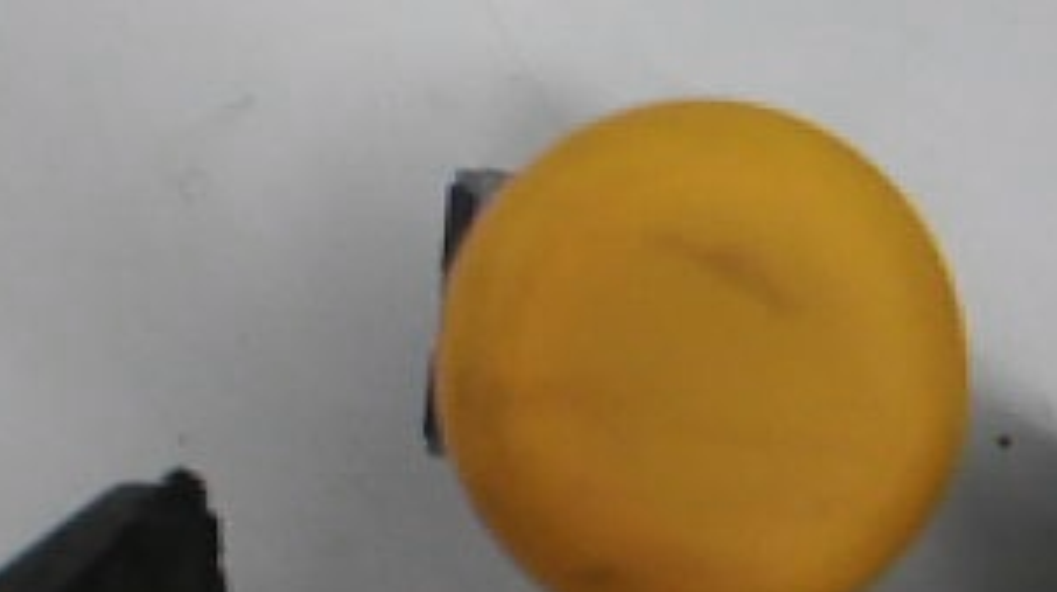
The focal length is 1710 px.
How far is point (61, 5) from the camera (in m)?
0.187
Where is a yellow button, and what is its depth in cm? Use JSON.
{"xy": [701, 366], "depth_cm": 12.0}
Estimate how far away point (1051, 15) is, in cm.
20.5
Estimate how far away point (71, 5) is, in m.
0.187
